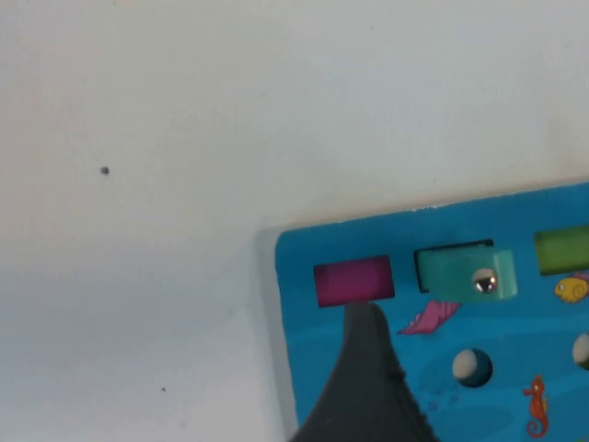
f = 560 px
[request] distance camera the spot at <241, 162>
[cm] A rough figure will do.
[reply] 17 cm
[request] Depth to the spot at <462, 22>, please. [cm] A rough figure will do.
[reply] 17 cm
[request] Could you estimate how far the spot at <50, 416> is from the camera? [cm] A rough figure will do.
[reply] 17 cm
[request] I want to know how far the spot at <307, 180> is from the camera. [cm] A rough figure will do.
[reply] 17 cm
